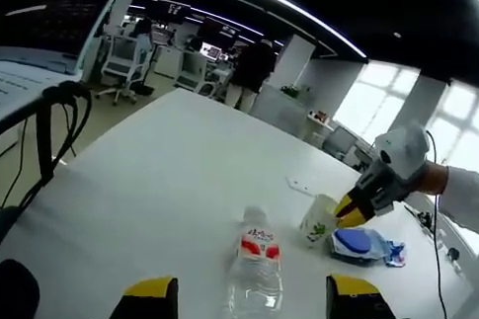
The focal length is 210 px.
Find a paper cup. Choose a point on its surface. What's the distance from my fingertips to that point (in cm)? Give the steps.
Where the fingertips would meet: pixel (248, 267), depth ≈ 12.4 cm
Paper cup: pixel (319, 221), depth ≈ 33.2 cm
Forward = object depth − fingertip depth = 33.2 − 12.4 = 20.8 cm
Right of the fingertips ≈ 11.5 cm
Down from the fingertips ≈ 0.6 cm
Total distance = √(forward² + right² + down²) = √(20.8² + 11.5² + 0.6²) = 23.8 cm
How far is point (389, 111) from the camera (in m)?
2.902
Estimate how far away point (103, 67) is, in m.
1.793
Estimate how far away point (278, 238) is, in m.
0.343
